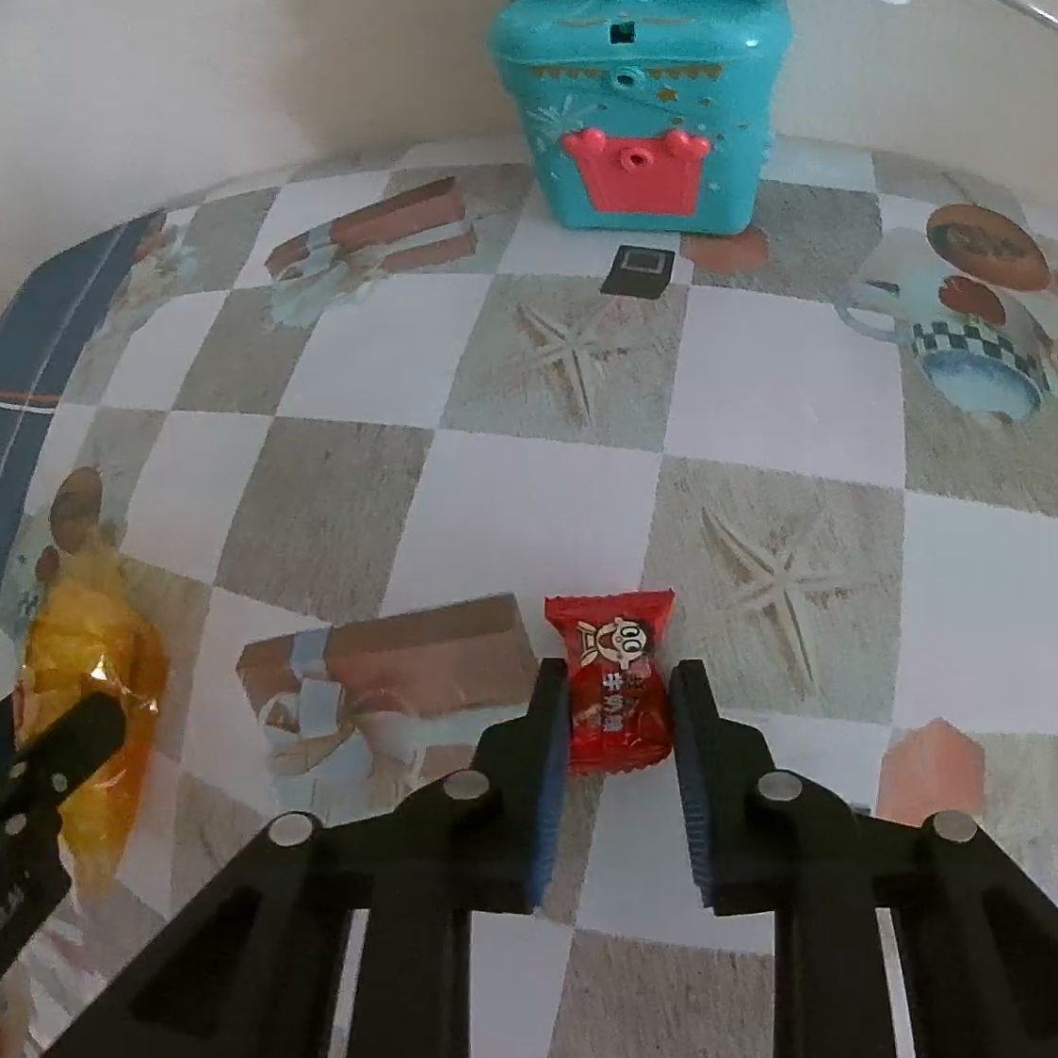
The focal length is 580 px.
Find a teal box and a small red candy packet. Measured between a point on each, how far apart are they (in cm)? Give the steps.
Teal box: at (638, 86), depth: about 11.6 cm
Small red candy packet: at (616, 693), depth: about 11.7 cm
Difference in the image plane: about 14.6 cm
Depth difference = 11.7 - 11.6 = 0.1 cm
Straight-line distance = sqrt(difference in the image plane^2 + depth difference^2) = sqrt(14.6^2 + 0.1^2) = 14.6 cm
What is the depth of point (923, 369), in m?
0.152
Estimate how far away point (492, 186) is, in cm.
19.8
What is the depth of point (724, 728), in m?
0.094
